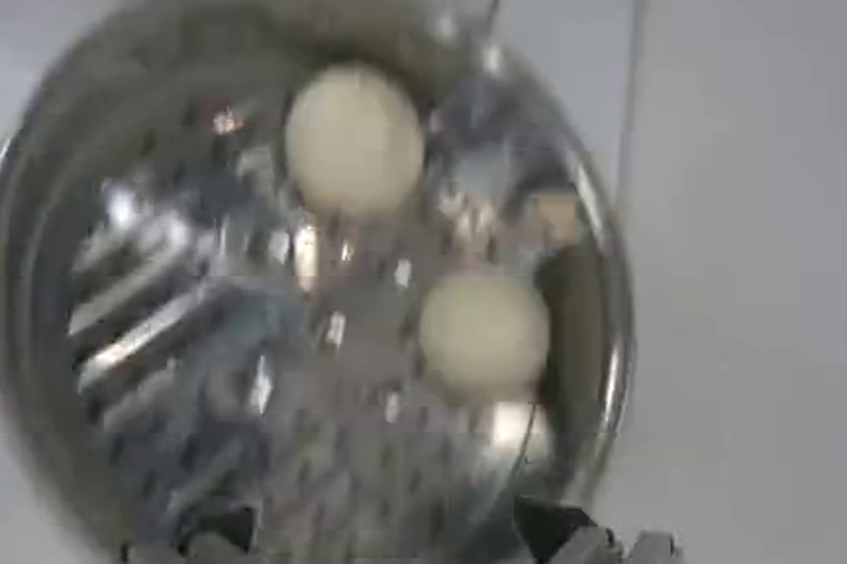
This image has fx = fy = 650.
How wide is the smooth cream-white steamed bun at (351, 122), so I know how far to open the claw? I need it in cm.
7.0

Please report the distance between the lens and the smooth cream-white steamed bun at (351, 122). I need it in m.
0.314

